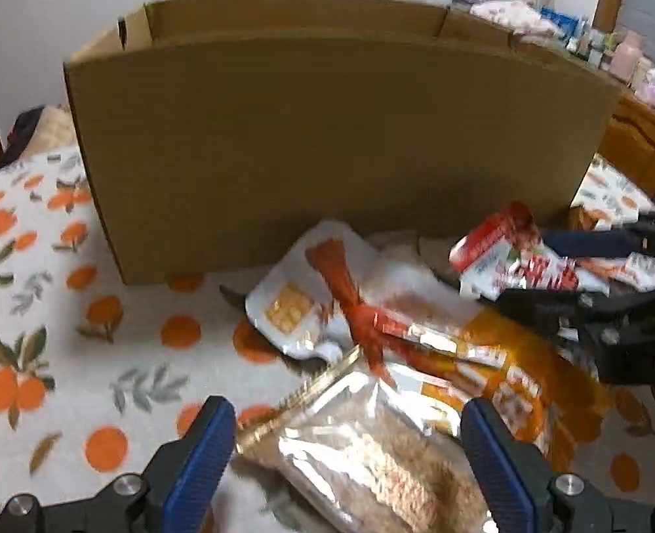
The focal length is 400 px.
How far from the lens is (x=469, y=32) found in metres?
0.328

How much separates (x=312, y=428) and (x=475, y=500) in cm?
6.3

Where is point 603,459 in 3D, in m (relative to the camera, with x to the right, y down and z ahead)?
(0.131, 0.089, 0.142)

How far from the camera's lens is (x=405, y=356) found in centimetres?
16.6

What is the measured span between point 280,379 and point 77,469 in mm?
99

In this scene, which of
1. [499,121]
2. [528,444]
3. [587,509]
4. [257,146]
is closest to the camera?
[587,509]

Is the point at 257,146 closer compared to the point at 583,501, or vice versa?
the point at 583,501

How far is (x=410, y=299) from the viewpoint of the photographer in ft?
0.575

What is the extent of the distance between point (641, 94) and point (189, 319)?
164.0cm

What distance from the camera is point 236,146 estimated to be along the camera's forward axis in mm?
164

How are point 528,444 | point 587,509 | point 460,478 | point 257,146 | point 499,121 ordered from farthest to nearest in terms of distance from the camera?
point 499,121 > point 257,146 > point 460,478 > point 528,444 > point 587,509

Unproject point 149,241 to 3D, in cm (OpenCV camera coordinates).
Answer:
(-8.8, -1.3, 18.4)

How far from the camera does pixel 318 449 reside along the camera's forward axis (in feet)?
0.412

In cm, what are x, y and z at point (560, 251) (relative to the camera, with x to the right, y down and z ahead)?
(13.5, -1.1, 20.7)

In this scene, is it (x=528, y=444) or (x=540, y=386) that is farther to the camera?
(x=540, y=386)

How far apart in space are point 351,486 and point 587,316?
0.109 meters

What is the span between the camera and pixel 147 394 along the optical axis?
0.157 metres

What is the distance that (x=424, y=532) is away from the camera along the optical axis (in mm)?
105

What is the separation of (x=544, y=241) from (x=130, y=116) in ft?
0.727

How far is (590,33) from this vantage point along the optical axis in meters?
1.384

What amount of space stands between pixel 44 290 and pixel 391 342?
19.7 cm

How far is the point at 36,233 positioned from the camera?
0.231 m
